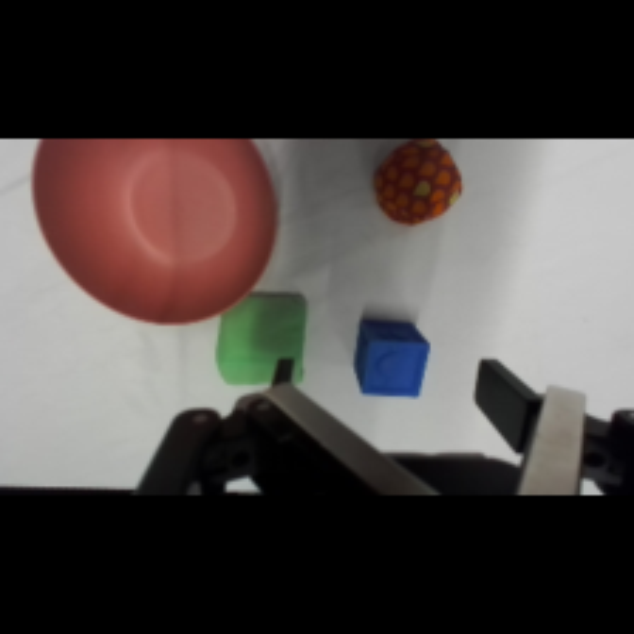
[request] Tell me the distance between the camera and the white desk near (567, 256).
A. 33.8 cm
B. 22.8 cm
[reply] A
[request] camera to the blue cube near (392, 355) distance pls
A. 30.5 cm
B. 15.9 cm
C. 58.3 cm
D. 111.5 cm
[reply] A
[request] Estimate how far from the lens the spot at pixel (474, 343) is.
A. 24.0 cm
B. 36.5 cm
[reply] B
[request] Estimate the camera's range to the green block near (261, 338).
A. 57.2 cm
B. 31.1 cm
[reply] B
